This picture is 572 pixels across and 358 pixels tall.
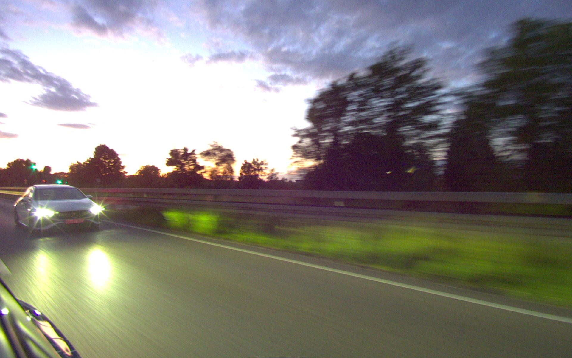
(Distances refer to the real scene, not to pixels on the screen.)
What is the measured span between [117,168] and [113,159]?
4.08m

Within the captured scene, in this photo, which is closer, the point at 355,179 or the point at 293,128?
the point at 355,179

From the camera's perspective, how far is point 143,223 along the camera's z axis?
1058cm

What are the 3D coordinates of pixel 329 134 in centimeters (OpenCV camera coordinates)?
(350, -310, 2183)

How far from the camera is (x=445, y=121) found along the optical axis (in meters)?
17.8

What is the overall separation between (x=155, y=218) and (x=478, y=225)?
32.3 ft

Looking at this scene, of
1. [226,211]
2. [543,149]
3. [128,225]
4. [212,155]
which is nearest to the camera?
[226,211]

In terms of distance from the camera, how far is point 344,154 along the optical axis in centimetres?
2351

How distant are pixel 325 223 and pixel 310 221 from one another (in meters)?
0.56

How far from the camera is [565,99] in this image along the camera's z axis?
14.2 m

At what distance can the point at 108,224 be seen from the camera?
1074cm

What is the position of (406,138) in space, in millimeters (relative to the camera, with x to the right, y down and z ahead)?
(8322, -2525, 19830)

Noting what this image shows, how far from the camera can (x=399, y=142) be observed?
19.2m

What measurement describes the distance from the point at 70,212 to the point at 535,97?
21.2m

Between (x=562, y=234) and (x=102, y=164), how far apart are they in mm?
88710

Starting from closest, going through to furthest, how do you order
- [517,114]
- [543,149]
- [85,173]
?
[517,114] < [543,149] < [85,173]

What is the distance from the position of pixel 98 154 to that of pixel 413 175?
75547 millimetres

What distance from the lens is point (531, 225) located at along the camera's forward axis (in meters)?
5.26

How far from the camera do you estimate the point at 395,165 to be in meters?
21.0

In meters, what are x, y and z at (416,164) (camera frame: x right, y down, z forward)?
(9.17, -0.87, 20.19)

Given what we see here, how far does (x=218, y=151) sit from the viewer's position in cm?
3366

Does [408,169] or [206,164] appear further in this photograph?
[206,164]

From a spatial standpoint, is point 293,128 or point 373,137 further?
point 293,128
